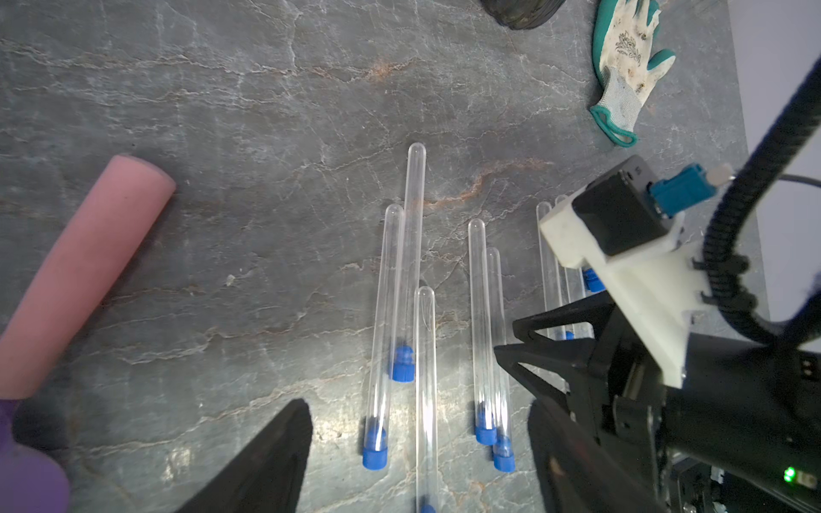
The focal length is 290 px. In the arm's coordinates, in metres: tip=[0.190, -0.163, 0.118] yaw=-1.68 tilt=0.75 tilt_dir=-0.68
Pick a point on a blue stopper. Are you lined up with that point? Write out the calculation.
Blue stopper: pixel (403, 358)
Spot straight below the gripper: (343, 358)
Error right in the image ≈ 0.040 m
Error up in the image ≈ -0.003 m
Image right, in the arm's axes = (cos(yaw), sin(yaw)) = (cos(-1.68), sin(-1.68)) = (-0.109, -0.994)
Image up, in the arm's axes = (-sin(yaw), cos(yaw)) = (0.994, -0.109)
Move = error right × image right + error up × image up = 0.040 × (-0.109, -0.994) + (-0.003) × (0.994, -0.109) = (-0.007, -0.039) m
New position = tip + move = (0.190, -0.163) + (-0.007, -0.039) = (0.183, -0.202) m
Distance to move = √((-0.007)² + (-0.039)²) = 0.040 m
Lined up (within 0.02 m)? 0.040 ≥ 0.02, so no
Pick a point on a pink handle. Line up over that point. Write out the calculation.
Pink handle: pixel (109, 225)
Spot straight below the gripper: (343, 358)
Error right in the image ≈ -0.112 m
Error up in the image ≈ 0.067 m
Image right, in the arm's axes = (cos(yaw), sin(yaw)) = (cos(-1.68), sin(-1.68)) = (-0.109, -0.994)
Image up, in the arm's axes = (-sin(yaw), cos(yaw)) = (0.994, -0.109)
Move = error right × image right + error up × image up = -0.112 × (-0.109, -0.994) + 0.067 × (0.994, -0.109) = (0.079, 0.104) m
New position = tip + move = (0.190, -0.163) + (0.079, 0.104) = (0.269, -0.059) m
Distance to move = √(0.079² + 0.104²) = 0.131 m
Lined up to begin with (within 0.02 m)? 0.131 ≥ 0.02, so no
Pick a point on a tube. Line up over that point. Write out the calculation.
Tube: pixel (374, 446)
Spot straight below the gripper: (343, 358)
Error right in the image ≈ 0.020 m
Error up in the image ≈ -0.050 m
Image right, in the arm's axes = (cos(yaw), sin(yaw)) = (cos(-1.68), sin(-1.68)) = (-0.109, -0.994)
Image up, in the arm's axes = (-sin(yaw), cos(yaw)) = (0.994, -0.109)
Move = error right × image right + error up × image up = 0.020 × (-0.109, -0.994) + (-0.050) × (0.994, -0.109) = (-0.052, -0.014) m
New position = tip + move = (0.190, -0.163) + (-0.052, -0.014) = (0.138, -0.177) m
Distance to move = √((-0.052)² + (-0.014)²) = 0.054 m
Lined up to begin with (within 0.02 m)? 0.054 ≥ 0.02, so no
